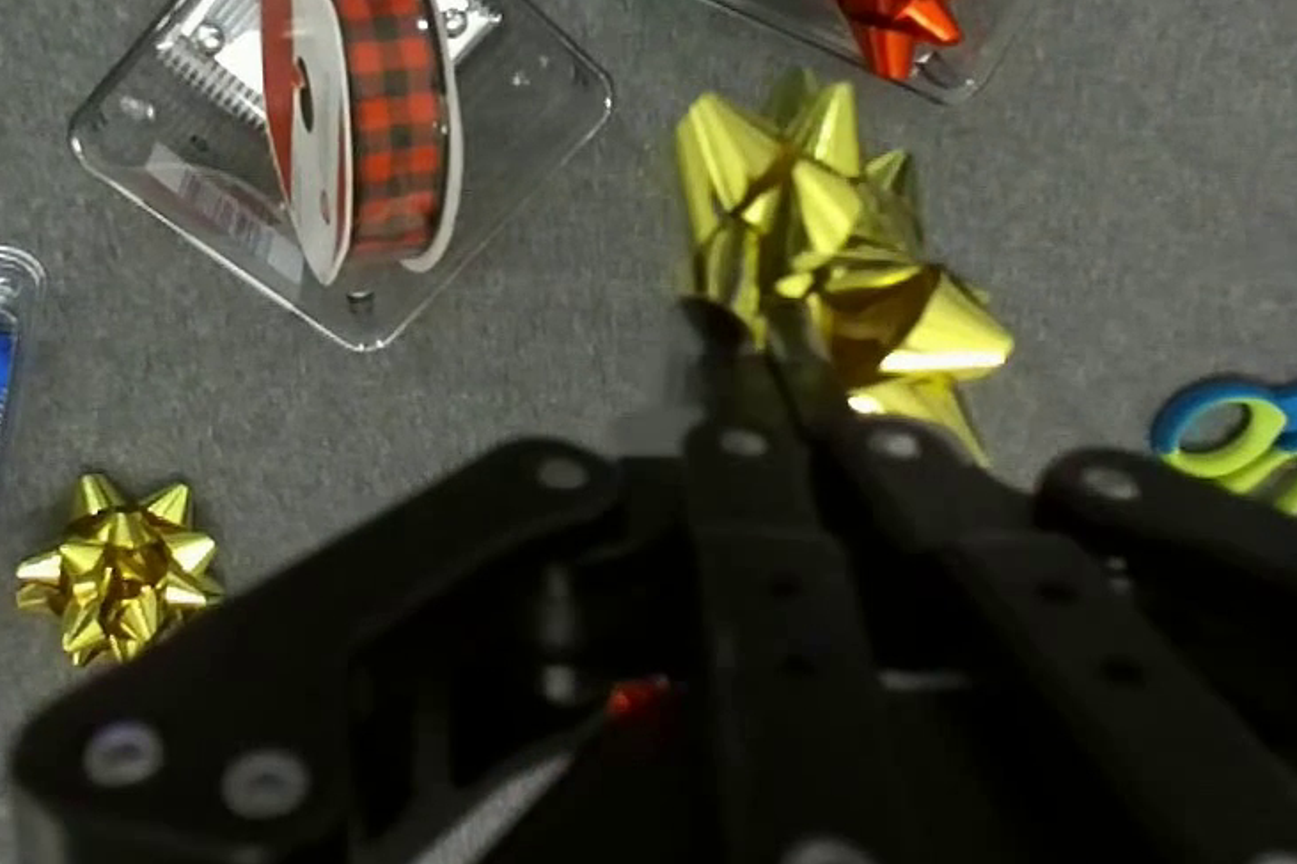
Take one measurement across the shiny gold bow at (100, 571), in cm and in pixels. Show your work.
Physical size ≈ 6.0 cm
Edges: (44, 609), (188, 512)
Size in pixels = √((188 − 44)² + (609 − 512)²) = 174 px
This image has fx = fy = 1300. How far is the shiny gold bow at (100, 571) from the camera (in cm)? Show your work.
Distance from the camera = focal length × physical size / size in pixels = 1300 × 6.0 / 174 = 44.8 cm
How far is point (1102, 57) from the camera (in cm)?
42.4
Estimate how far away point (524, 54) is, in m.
0.400
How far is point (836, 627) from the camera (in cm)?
9.3
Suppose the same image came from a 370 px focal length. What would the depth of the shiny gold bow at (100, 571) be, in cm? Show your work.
Distance from the camera = focal length × physical size / size in pixels = 370 × 6.0 / 174 = 12.8 cm
